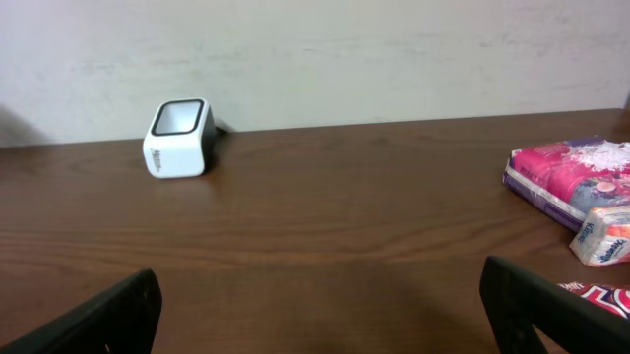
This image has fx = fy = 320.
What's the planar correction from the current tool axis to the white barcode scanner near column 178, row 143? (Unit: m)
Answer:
left 0.195 metres / down 0.076 metres
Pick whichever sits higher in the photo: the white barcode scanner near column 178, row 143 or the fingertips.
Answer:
the white barcode scanner near column 178, row 143
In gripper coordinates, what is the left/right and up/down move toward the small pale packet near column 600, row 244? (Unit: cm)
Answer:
right 25.2 centimetres / down 9.9 centimetres
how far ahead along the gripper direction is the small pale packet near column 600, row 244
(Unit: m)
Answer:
approximately 0.157 metres
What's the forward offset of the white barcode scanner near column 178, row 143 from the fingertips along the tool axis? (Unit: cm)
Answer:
approximately 36.3 centimetres
